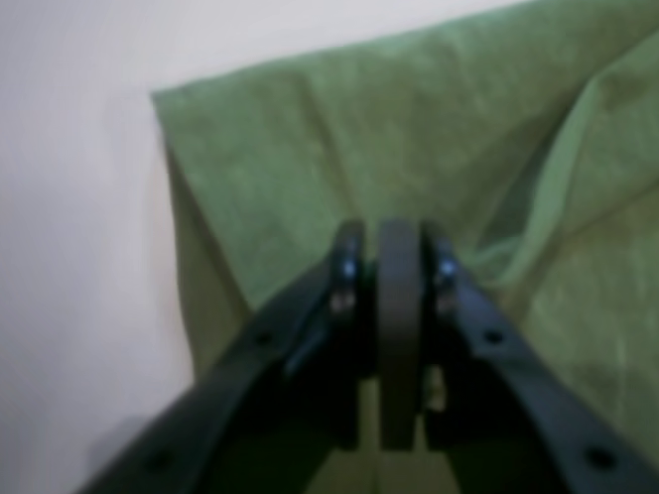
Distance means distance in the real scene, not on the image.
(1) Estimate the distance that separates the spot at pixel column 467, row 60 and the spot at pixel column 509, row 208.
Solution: ~4.3 centimetres
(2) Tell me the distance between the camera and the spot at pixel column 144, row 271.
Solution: ~16.6 centimetres
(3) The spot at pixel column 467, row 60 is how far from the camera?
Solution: ~14.9 centimetres
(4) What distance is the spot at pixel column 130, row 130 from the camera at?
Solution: ~17.1 centimetres
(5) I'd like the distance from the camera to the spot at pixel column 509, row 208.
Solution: ~14.6 centimetres
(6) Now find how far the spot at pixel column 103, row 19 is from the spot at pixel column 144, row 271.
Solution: ~7.7 centimetres
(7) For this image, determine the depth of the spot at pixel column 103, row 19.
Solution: ~17.5 centimetres
